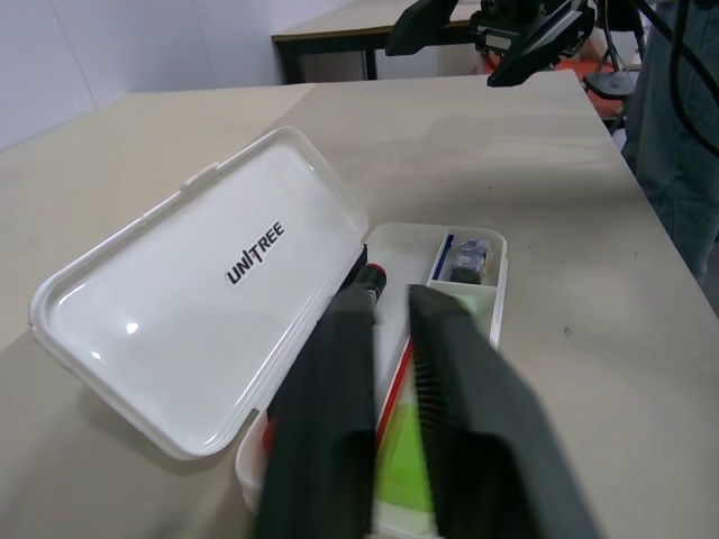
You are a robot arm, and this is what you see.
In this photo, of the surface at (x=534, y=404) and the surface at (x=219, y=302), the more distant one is the surface at (x=219, y=302).
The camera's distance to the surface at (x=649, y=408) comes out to 0.19 m.
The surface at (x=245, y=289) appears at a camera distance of 0.22 m.
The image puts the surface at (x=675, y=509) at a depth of 0.16 m.
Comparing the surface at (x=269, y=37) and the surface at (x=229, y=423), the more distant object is the surface at (x=269, y=37).
